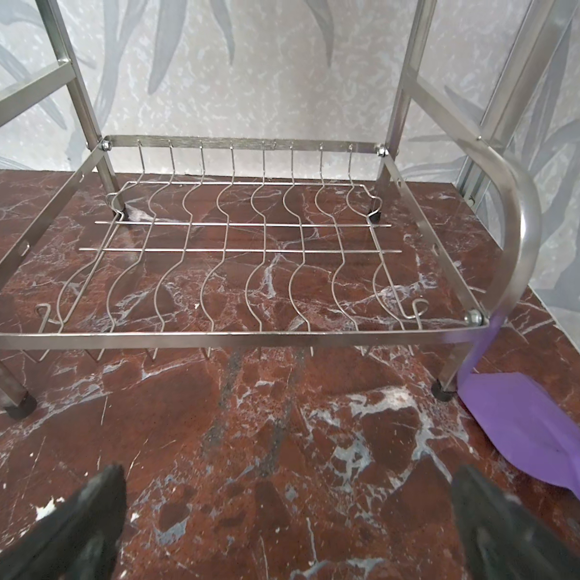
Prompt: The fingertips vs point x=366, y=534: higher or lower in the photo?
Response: In the photo, the fingertips appear higher than point x=366, y=534.

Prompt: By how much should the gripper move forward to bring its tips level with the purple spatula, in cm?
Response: 9.9 cm from the fingertips.

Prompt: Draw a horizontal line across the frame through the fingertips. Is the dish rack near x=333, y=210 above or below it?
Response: In the frame, the dish rack near x=333, y=210 is above the fingertips.

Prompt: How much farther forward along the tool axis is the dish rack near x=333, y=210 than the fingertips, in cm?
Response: Around 36.2 cm to go.

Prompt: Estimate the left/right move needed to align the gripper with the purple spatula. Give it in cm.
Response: 16.7 cm to the right, more or less.

